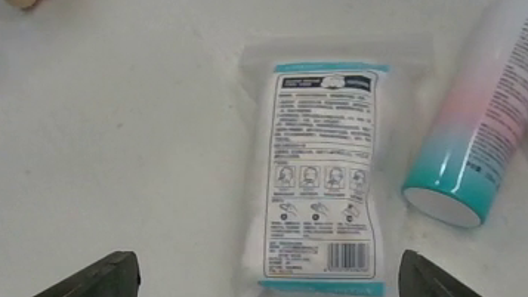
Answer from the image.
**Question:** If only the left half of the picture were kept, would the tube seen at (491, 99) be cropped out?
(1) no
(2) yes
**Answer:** 2

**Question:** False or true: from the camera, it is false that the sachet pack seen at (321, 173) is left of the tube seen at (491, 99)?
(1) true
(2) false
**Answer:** 2

